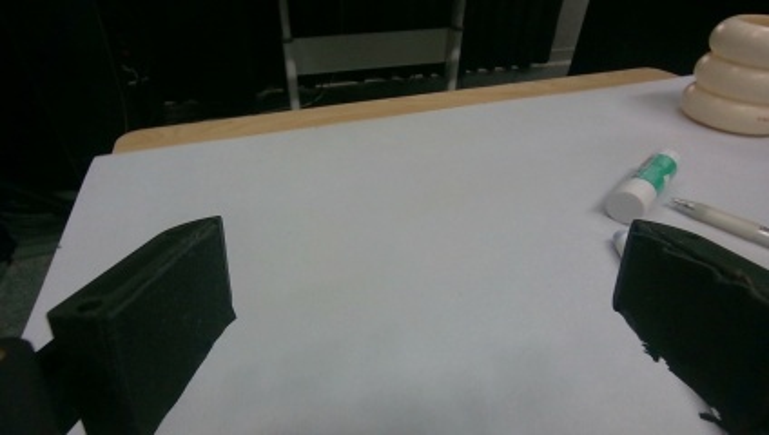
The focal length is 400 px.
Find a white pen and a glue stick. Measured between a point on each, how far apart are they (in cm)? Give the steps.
White pen: pixel (748, 231), depth ≈ 27.3 cm
Glue stick: pixel (632, 198), depth ≈ 27.4 cm
Gap in the image plane ≈ 8.4 cm
Depth gap = 27.4 − 27.3 = 0.1 cm
Distance = √(gap in the image plane² + depth gap²) = √(8.4² + 0.1²) = 8.4 cm
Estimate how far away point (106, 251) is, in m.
0.252
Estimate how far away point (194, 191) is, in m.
0.306
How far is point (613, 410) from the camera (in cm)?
17.5
